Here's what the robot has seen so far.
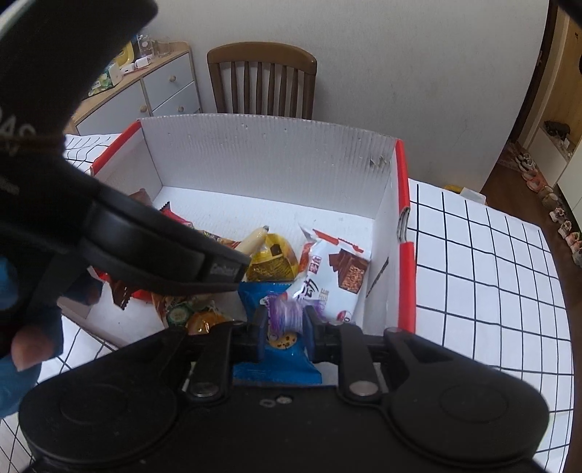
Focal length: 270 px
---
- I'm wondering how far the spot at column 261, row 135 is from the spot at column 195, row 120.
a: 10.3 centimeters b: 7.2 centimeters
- b
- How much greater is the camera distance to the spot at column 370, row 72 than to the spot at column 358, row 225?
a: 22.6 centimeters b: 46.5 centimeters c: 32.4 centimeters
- b
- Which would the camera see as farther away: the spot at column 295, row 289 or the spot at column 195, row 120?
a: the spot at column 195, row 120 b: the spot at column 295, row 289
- a
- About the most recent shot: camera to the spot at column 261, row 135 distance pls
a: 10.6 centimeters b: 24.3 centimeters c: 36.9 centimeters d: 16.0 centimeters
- b
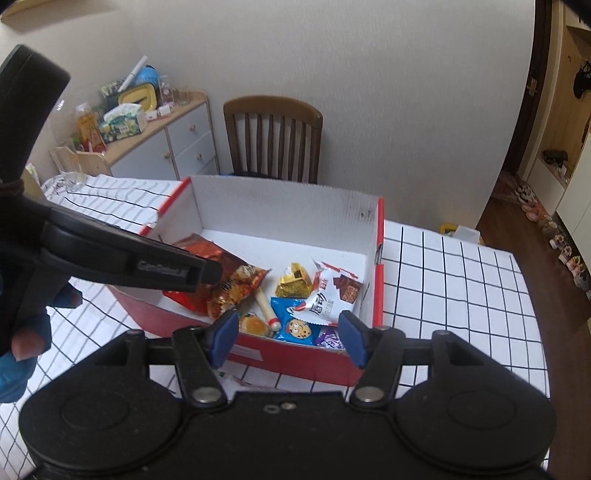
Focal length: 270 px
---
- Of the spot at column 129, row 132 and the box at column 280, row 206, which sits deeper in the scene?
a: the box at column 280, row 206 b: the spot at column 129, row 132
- b
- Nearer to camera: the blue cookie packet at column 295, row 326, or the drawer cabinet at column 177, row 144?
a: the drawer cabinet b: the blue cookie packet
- b
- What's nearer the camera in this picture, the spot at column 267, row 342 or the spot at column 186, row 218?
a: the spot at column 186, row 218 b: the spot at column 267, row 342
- b
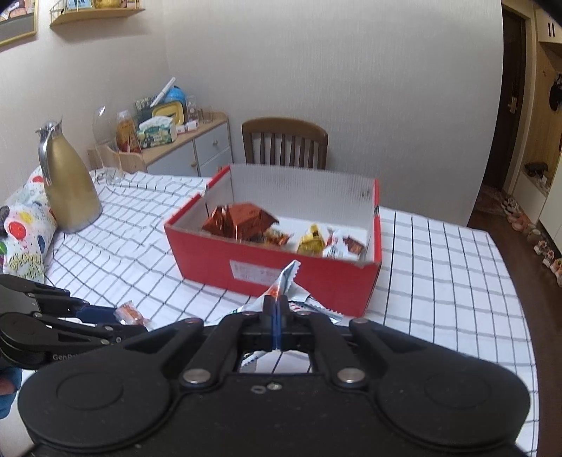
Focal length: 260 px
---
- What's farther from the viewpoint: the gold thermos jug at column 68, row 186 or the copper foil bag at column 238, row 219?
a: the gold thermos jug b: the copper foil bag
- a
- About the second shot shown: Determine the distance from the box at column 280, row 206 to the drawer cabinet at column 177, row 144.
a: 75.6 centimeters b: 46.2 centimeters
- a
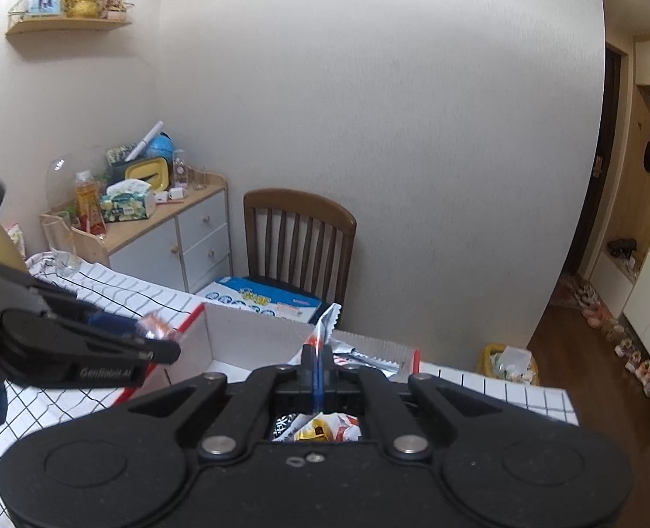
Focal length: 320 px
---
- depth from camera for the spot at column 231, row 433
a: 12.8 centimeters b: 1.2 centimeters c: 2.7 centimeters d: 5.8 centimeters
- d
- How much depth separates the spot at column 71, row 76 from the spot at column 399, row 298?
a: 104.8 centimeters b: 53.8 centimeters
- b
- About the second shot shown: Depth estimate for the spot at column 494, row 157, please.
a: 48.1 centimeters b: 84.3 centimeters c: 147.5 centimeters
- b
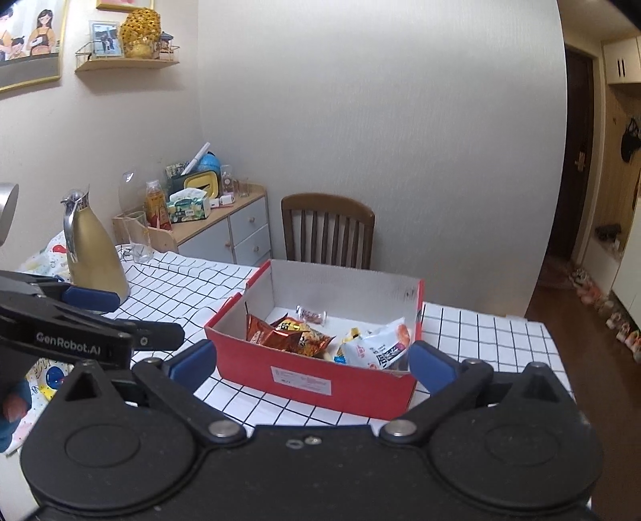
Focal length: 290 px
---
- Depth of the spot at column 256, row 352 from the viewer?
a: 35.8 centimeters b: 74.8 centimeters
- a
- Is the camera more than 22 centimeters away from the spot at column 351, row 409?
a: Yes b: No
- a
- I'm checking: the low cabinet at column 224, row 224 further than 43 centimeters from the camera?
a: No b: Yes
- b
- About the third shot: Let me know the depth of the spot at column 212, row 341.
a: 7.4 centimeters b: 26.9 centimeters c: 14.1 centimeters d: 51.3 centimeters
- a
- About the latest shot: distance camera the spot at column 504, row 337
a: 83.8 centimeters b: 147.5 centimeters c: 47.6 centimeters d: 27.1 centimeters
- c
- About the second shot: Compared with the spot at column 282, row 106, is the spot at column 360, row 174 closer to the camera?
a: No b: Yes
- a
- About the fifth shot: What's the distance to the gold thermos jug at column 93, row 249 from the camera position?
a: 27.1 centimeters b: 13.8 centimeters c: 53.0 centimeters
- c
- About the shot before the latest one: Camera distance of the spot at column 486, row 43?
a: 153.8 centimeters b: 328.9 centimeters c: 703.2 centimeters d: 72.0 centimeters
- d
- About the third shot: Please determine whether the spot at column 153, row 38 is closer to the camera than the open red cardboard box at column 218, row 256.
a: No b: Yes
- a
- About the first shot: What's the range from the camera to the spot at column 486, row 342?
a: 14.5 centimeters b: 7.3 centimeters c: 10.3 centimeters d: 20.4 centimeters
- d
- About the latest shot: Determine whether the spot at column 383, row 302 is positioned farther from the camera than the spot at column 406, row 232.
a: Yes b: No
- b
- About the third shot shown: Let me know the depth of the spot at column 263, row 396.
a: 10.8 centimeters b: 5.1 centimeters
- b
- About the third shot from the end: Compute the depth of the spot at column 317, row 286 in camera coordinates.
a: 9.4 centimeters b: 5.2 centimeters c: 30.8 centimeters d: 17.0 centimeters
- c
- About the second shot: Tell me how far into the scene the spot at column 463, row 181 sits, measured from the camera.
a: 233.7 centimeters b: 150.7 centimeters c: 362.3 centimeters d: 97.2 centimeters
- d
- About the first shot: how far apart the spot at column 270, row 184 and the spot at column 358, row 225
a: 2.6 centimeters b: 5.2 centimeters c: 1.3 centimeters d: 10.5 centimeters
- d
